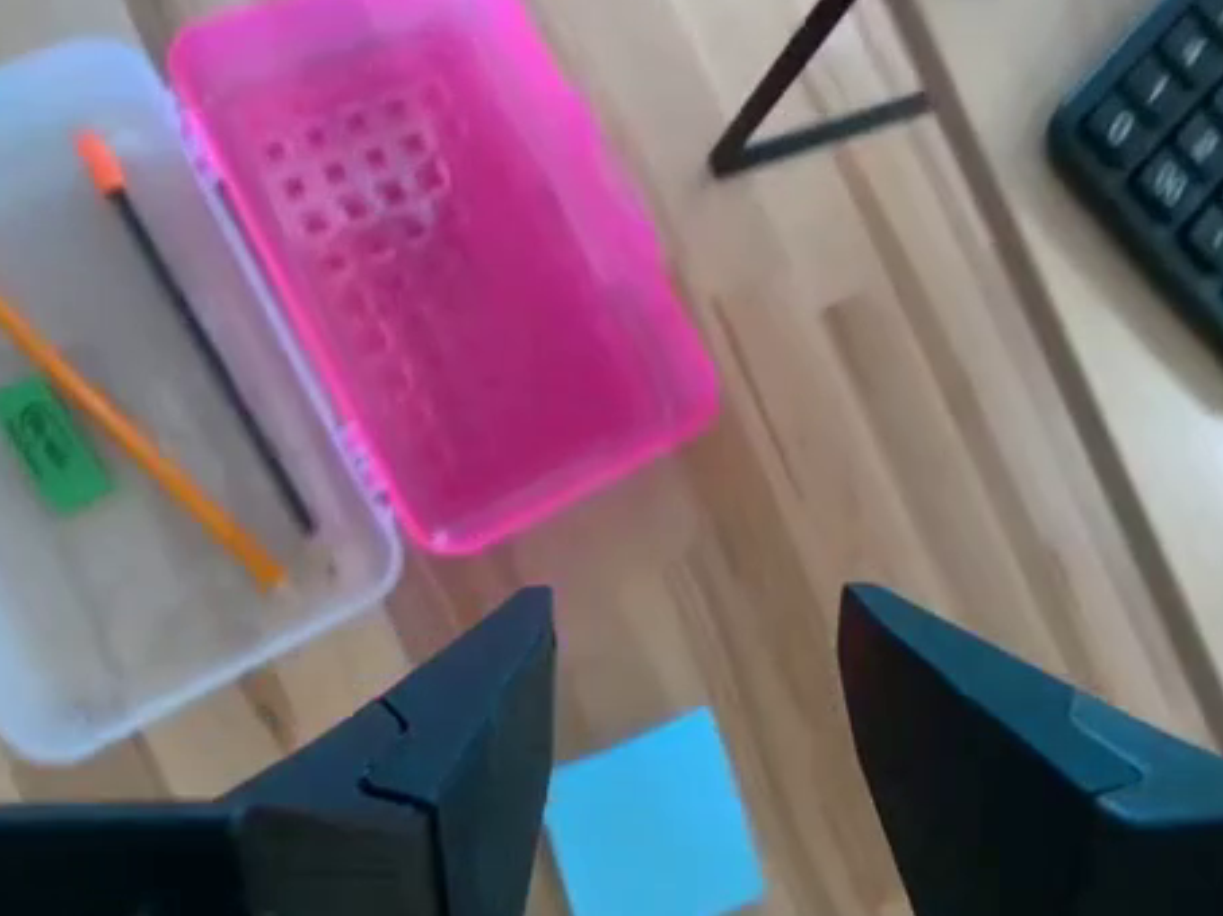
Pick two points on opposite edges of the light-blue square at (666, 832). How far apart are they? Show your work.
Actual size: about 7.8 cm
Edge pixels: (555, 866), (741, 810)
Size in pixels = sqrt((741 - 555)^2 + (866 - 810)^2) = 194 px
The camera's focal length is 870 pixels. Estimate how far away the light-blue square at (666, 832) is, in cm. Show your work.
Depth = focal length * actual size / size in pixels = 870 * 7.8 / 194 = 35.0 cm
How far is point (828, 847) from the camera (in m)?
0.37
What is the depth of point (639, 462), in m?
0.37
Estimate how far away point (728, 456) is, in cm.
37.8
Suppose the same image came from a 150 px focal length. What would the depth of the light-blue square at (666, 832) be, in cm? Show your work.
Depth = focal length * actual size / size in pixels = 150 * 7.8 / 194 = 6.0 cm
